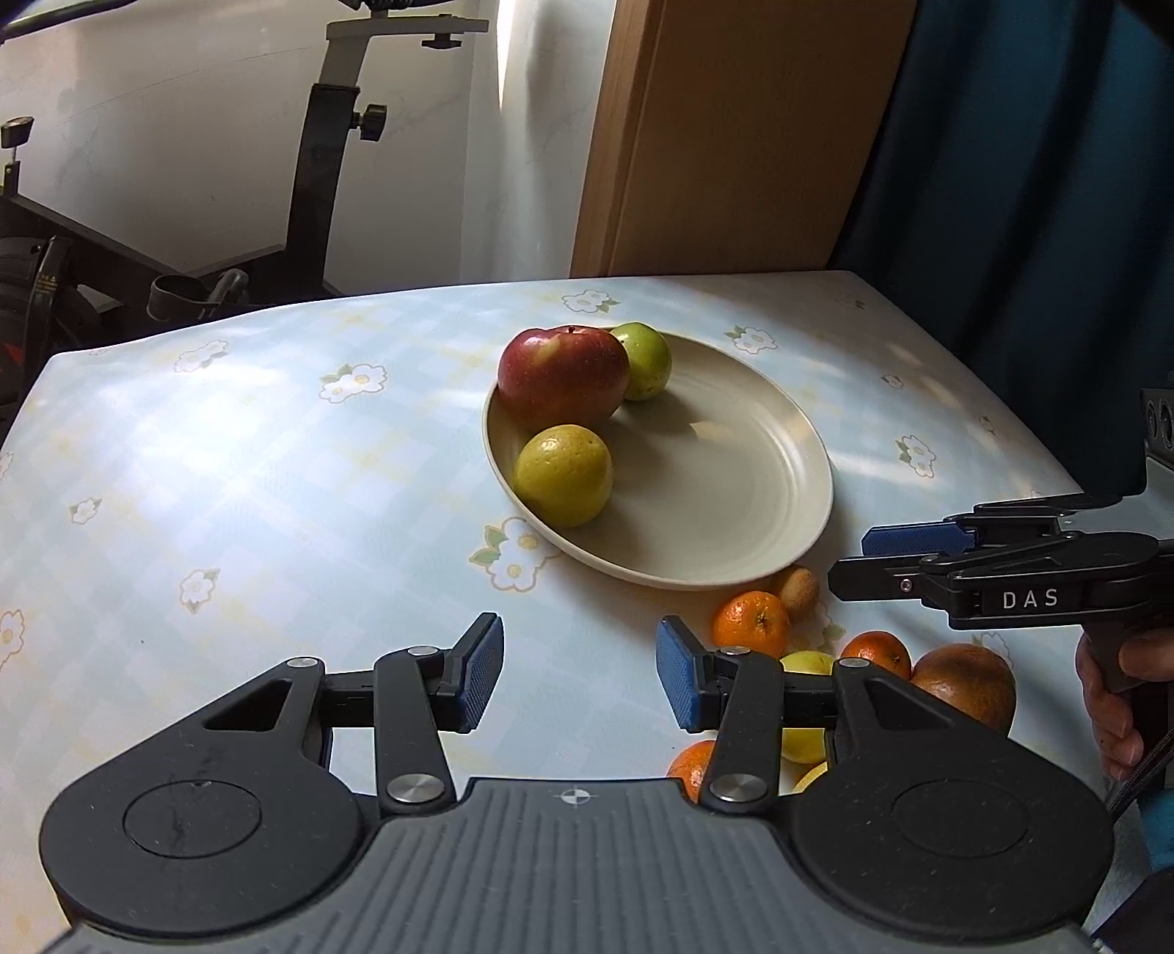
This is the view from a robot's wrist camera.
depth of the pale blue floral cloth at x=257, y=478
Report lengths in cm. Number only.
26.3
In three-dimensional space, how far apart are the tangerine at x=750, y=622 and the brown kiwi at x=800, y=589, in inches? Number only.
1.4
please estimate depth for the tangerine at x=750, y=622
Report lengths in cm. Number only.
22.4
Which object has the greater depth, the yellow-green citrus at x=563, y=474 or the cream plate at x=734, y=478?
cream plate
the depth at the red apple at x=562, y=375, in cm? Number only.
26.7
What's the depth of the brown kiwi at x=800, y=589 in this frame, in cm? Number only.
24.0
